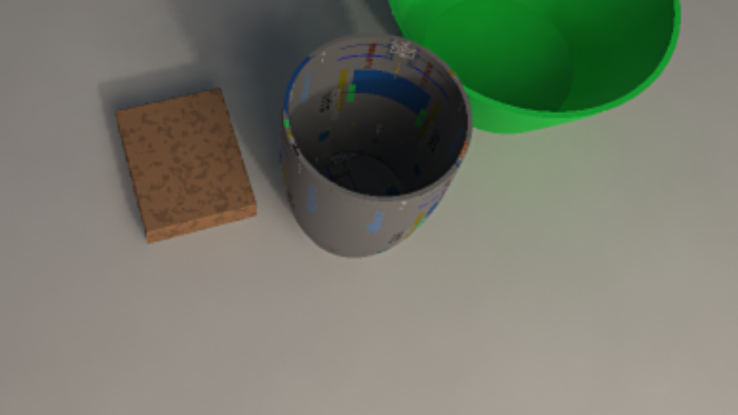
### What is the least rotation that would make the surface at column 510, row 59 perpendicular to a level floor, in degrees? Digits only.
90

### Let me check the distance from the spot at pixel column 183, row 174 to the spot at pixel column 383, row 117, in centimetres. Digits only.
10

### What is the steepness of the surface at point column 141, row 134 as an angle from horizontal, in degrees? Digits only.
0

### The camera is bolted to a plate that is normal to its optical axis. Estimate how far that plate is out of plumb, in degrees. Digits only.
66

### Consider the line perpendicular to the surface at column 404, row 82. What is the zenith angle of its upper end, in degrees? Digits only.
88

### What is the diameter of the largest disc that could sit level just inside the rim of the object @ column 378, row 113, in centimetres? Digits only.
7

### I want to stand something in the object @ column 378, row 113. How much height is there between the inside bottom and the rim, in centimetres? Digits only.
9

